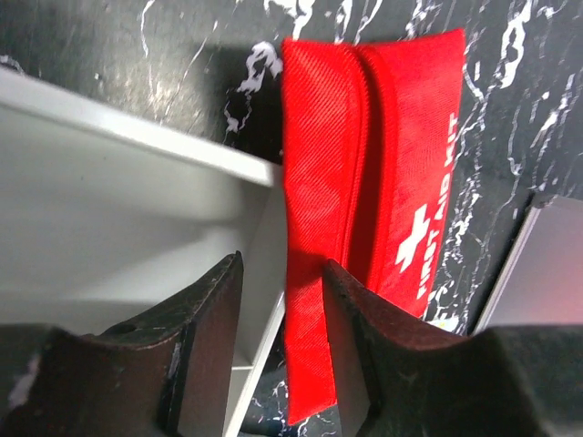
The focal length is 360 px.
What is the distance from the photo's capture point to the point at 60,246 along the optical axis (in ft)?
0.445

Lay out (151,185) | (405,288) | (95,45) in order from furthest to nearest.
(405,288)
(151,185)
(95,45)

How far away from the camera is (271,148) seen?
168mm

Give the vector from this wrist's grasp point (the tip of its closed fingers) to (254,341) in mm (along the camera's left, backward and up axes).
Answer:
(12, -9, -35)

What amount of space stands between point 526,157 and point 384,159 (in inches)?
8.62

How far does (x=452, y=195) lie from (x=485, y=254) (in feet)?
0.276

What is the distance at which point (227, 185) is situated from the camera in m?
0.161

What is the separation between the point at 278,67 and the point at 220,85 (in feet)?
0.092

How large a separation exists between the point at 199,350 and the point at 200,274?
3.75 inches

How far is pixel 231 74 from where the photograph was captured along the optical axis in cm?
14.9

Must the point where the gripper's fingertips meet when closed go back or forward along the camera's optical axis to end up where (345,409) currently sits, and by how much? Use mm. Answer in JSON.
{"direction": "back", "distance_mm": 62}

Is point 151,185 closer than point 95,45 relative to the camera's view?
No

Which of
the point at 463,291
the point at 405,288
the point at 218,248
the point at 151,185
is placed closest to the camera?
the point at 151,185

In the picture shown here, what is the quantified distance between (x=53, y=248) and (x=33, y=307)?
25 millimetres

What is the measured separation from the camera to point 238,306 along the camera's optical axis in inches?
5.28

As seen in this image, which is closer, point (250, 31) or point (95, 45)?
point (95, 45)

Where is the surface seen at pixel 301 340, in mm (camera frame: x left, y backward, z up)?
(-8, -164, -55)

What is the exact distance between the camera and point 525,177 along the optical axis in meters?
0.292

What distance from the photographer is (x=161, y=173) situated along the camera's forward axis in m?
0.146

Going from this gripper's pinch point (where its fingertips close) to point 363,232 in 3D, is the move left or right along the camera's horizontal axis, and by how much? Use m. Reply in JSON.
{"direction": "right", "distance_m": 0.034}

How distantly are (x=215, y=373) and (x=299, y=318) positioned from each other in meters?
0.068

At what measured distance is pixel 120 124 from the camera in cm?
10.5

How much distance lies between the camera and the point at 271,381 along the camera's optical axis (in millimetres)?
217

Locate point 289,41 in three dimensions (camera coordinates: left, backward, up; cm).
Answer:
(-0.1, -11.0, 5.6)

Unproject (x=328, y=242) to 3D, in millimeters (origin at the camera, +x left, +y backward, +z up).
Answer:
(-17, -141, -9)

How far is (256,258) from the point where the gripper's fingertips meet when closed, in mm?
26

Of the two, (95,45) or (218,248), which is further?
(218,248)
